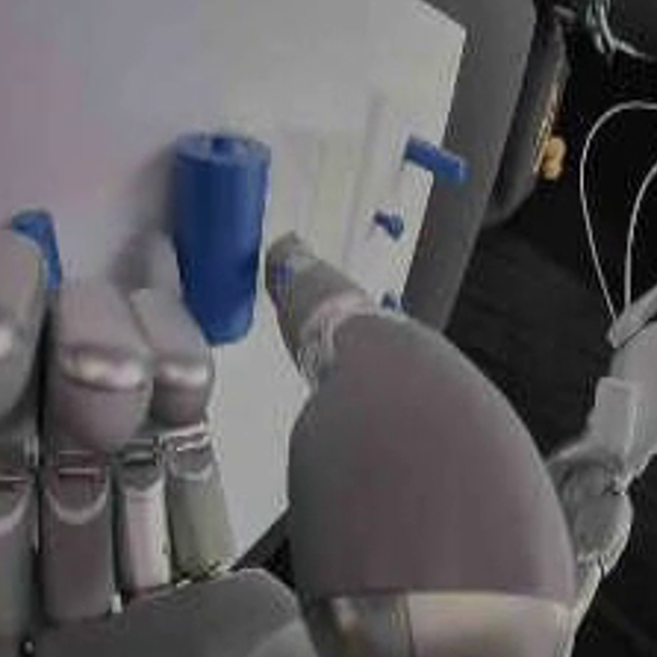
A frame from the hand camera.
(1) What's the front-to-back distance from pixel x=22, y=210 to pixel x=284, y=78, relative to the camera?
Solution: 68 mm
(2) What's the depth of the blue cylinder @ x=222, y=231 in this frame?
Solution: 121 mm
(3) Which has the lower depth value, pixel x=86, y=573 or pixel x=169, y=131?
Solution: pixel x=86, y=573
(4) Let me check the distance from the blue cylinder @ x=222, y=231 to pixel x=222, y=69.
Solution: 50 mm
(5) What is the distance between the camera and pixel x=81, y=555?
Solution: 73 mm
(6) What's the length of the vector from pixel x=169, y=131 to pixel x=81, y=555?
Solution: 108 mm
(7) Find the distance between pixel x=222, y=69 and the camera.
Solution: 127 mm
